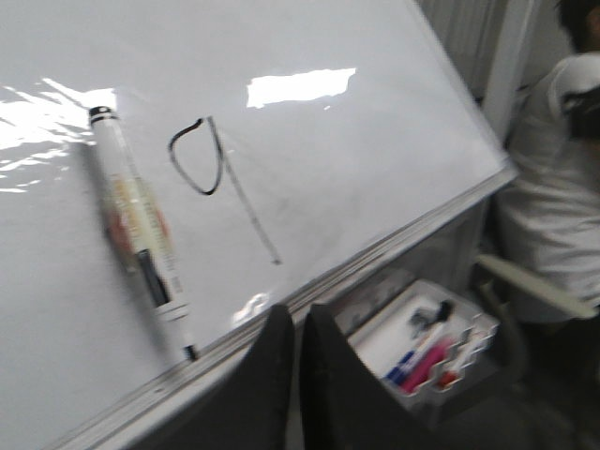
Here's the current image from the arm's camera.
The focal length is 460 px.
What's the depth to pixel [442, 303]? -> 22.8 inches
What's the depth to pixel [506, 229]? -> 37.0 inches
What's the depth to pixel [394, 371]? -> 18.9 inches
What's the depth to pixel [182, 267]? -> 10.3 inches
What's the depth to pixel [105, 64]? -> 11.1 inches
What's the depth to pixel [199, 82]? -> 12.8 inches
